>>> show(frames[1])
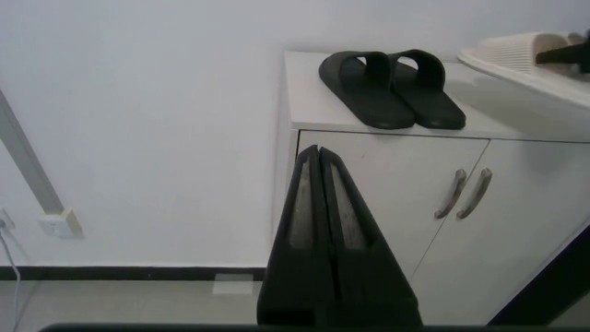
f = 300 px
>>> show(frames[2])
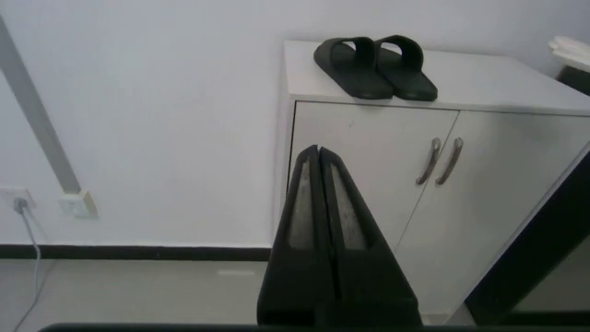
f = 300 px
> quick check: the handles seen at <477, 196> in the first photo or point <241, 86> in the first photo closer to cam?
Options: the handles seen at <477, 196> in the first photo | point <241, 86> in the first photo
the handles seen at <477, 196> in the first photo
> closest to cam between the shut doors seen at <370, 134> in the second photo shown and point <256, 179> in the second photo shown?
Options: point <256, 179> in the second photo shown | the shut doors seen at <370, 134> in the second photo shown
the shut doors seen at <370, 134> in the second photo shown
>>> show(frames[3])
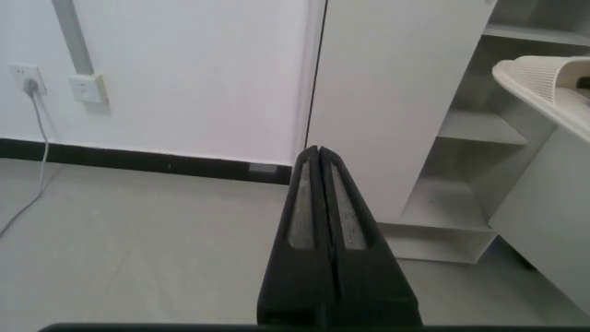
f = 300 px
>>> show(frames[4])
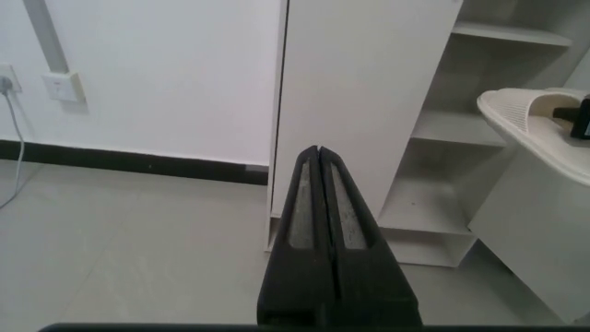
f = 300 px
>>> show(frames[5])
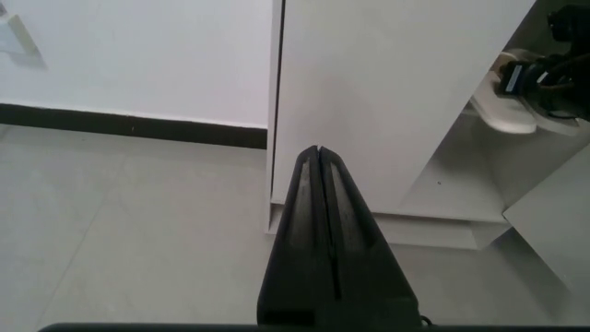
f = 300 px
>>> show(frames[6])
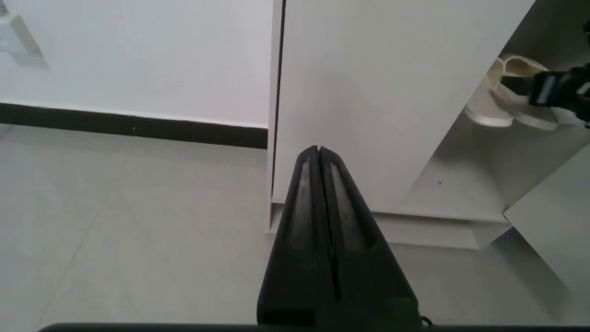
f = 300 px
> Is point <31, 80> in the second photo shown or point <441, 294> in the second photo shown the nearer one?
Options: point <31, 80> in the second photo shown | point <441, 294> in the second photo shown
point <31, 80> in the second photo shown
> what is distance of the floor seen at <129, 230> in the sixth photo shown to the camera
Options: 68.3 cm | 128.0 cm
68.3 cm
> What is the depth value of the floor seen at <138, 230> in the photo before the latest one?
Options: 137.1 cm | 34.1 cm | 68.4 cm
68.4 cm
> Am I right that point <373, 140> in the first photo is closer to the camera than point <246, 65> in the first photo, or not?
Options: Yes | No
Yes
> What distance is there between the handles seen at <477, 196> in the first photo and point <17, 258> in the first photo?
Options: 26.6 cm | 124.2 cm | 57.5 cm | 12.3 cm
124.2 cm
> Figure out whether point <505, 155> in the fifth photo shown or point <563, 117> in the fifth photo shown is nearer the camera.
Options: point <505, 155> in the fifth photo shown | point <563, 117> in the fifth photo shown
point <563, 117> in the fifth photo shown
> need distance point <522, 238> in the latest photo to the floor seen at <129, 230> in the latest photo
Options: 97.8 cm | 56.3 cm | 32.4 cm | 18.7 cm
97.8 cm
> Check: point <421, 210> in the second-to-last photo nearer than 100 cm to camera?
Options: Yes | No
Yes
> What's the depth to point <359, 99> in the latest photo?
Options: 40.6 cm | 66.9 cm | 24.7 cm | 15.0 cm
40.6 cm
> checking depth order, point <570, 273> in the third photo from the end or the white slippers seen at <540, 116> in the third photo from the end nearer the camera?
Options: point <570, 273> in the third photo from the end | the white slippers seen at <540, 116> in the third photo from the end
the white slippers seen at <540, 116> in the third photo from the end
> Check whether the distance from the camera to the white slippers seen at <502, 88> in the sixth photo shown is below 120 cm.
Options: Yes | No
Yes
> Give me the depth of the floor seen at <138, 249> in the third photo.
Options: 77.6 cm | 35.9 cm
77.6 cm
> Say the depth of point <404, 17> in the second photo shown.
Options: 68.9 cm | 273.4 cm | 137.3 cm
68.9 cm
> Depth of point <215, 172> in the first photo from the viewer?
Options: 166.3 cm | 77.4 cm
77.4 cm
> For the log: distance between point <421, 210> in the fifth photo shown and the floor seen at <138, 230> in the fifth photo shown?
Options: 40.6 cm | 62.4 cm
62.4 cm
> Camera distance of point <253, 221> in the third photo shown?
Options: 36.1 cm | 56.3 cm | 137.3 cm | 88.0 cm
88.0 cm
